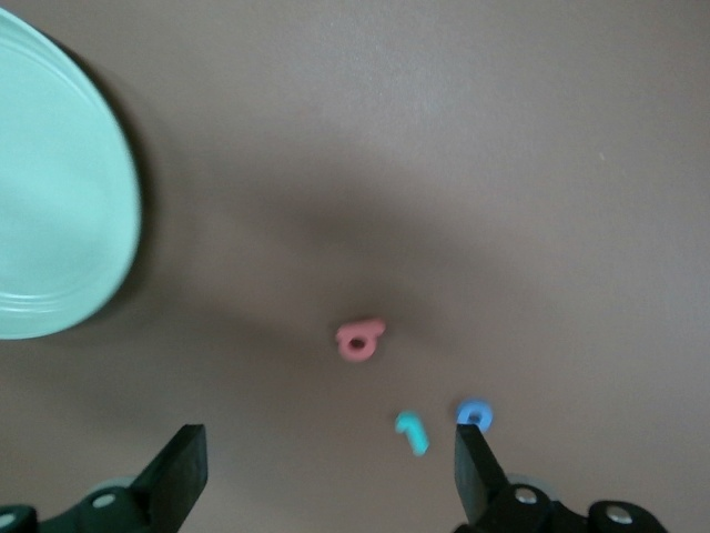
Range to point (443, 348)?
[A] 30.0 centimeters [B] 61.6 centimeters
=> A
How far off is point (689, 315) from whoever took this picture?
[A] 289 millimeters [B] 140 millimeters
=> A
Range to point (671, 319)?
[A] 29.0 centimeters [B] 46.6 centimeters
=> A
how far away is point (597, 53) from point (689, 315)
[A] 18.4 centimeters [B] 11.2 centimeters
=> A
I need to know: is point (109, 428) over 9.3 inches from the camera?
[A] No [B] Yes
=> B
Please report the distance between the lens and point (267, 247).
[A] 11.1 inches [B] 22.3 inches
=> A
